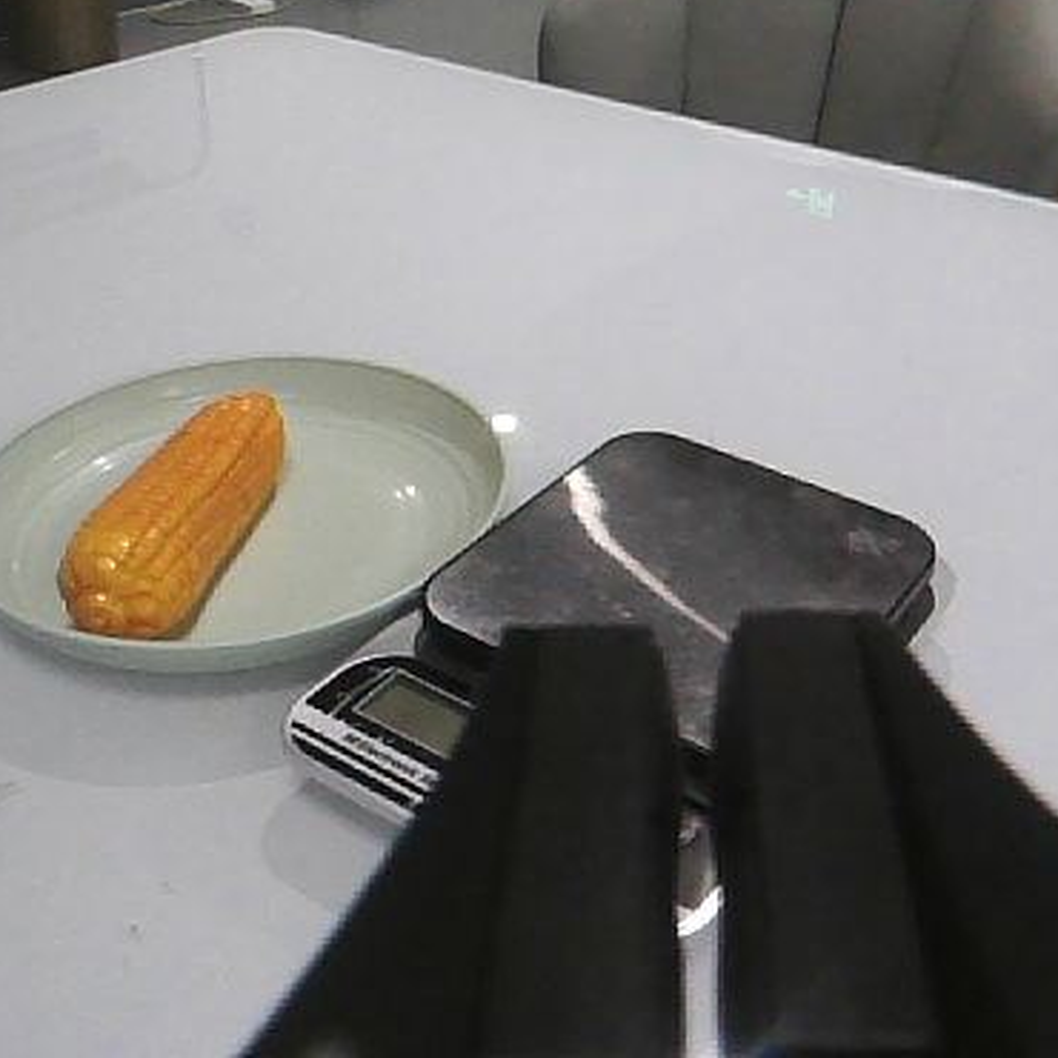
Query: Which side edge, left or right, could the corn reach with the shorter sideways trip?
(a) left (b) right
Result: (a) left
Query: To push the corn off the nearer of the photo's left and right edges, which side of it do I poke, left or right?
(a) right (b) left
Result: (a) right
